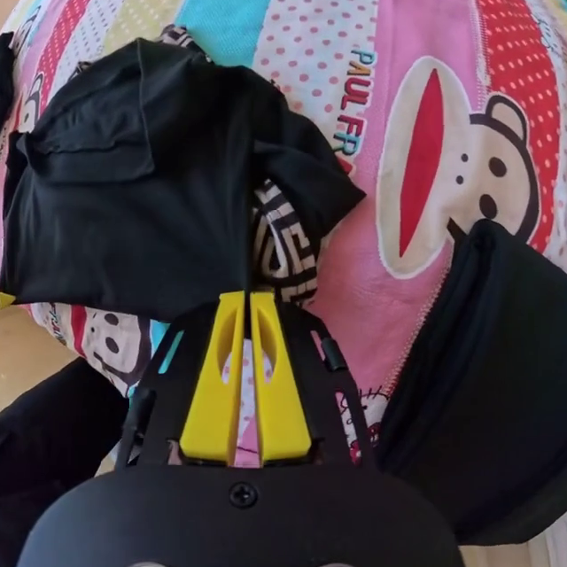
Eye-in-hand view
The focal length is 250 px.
Of the two, point x=328, y=214 and point x=345, y=330, which one is farther back?
Answer:
point x=345, y=330
Which one is more distant from the lens: point x=39, y=237 or point x=245, y=96?
Answer:
point x=39, y=237
What is the distance between the camera and point x=312, y=364?
Answer:
8.2cm
Quick one: depth of point x=143, y=241?
Answer:
18.3cm
How far is point x=179, y=200 from me, looking through this camera?
Answer:
17.7cm
Please give distance of point x=179, y=200 from point x=245, y=96.
Answer:
9.7cm
Tell me how far it is between point x=143, y=241 and point x=328, y=214.
Answer:
14.7cm
What's the distance between point x=345, y=330 and point x=312, y=364?
Answer:
11.6cm
